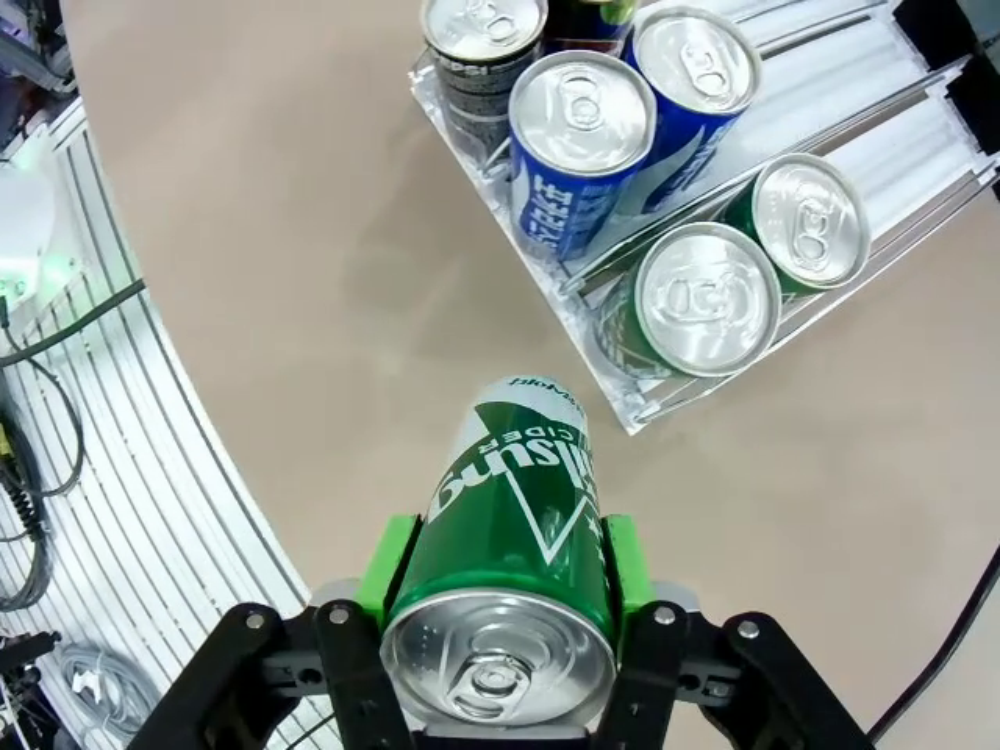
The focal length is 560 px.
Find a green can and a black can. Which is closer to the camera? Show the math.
Green can: at (502, 625), depth ~ 9.7 cm
Black can: at (582, 24), depth ~ 21.4 cm
Compare the depths: 9.7 < 21.4
Closer: green can
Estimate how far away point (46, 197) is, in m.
0.441
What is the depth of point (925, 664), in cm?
31.6
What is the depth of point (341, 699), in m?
0.082
